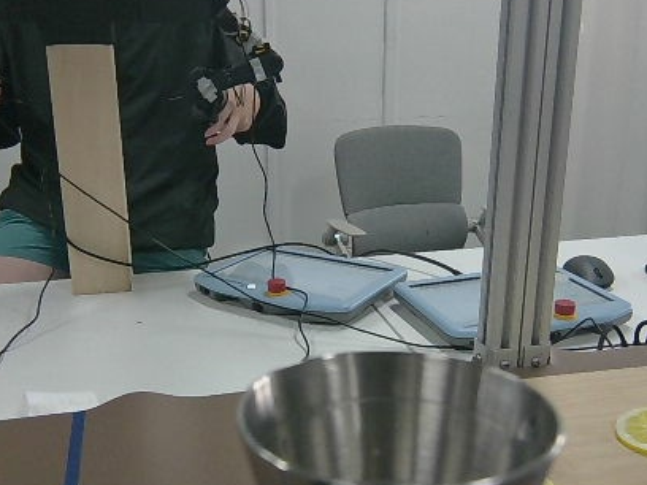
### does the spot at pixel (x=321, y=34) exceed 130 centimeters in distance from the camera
Yes.

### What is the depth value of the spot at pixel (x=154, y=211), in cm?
148.5 centimeters.

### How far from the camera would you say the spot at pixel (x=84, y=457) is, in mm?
562 millimeters.

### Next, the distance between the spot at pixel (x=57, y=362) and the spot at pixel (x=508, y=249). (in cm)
61.6 centimeters.

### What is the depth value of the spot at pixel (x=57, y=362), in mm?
965 millimeters.

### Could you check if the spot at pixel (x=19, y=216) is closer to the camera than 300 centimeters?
Yes.

